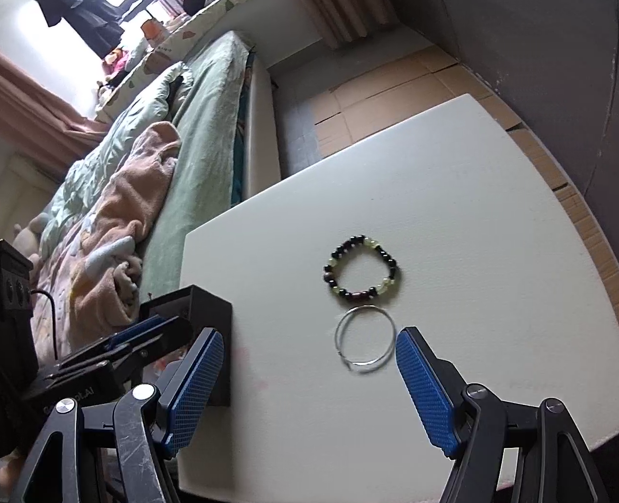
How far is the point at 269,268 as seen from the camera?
0.309m

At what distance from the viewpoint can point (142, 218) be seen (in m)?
0.496

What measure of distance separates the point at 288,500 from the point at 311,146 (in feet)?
3.616

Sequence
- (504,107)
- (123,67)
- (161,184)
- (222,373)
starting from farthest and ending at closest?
(123,67) > (504,107) > (161,184) > (222,373)

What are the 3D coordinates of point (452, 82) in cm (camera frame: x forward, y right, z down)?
(87.1, 53.2, -62.9)

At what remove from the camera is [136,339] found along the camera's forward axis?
7.29 inches

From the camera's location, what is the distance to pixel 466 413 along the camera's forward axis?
0.067 metres

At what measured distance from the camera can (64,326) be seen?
0.403 m

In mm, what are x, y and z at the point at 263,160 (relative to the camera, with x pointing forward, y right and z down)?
(849, -138, -273)

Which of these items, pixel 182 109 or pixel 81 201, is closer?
pixel 182 109

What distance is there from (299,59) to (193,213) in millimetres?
1450

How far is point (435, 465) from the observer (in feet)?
0.488

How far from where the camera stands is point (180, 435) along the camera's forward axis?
0.065 meters

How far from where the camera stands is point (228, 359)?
0.279 m

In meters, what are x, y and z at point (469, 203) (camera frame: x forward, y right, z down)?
(0.223, 0.137, -0.042)

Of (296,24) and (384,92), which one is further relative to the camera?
(296,24)

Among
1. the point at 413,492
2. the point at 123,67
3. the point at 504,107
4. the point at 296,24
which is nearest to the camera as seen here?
the point at 413,492

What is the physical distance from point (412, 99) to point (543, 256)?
97.2 centimetres

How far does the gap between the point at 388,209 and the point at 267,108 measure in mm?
1025

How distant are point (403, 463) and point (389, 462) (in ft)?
0.034

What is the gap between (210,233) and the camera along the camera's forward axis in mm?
392

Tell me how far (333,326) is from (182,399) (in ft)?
0.593

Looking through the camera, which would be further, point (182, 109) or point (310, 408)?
point (182, 109)
